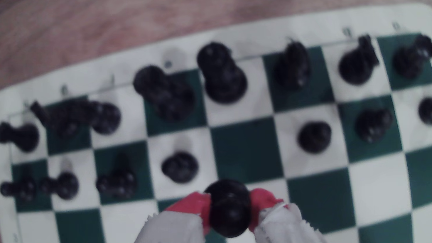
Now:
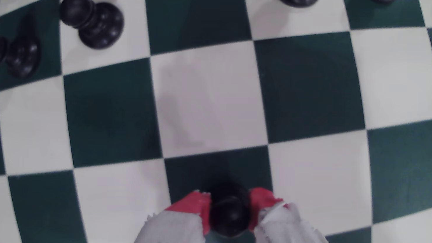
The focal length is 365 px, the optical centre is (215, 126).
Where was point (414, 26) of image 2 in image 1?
[395, 152]
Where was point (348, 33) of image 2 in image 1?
[347, 167]
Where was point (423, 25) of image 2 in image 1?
[401, 150]
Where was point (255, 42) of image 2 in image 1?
[287, 180]
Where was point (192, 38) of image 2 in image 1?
[247, 178]
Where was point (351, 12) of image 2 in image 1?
[350, 152]
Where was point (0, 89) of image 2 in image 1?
[103, 205]
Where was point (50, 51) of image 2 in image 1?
[144, 183]
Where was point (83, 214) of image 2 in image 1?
out of view
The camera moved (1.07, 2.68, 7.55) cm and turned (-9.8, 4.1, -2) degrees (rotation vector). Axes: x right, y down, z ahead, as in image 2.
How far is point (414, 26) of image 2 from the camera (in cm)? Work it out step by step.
Same point in image 1: (395, 152)
Lens distortion: too large to triangulate
Depth ≈ 12.0 cm
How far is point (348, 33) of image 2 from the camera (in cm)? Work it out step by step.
Same point in image 1: (347, 167)
Lens distortion: too large to triangulate
Depth ≈ 12.3 cm
